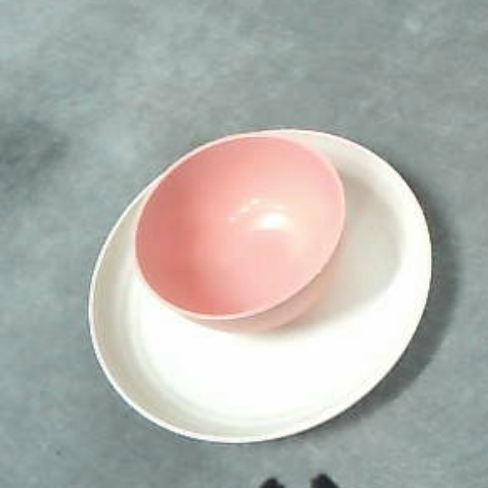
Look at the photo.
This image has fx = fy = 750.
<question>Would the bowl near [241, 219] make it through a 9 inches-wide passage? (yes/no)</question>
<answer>Yes.</answer>
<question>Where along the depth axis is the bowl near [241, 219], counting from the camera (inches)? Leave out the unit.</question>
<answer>17.9</answer>
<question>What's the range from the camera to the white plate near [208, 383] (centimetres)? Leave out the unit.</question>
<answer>42.7</answer>
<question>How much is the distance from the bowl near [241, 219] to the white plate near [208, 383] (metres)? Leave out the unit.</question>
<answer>0.103</answer>
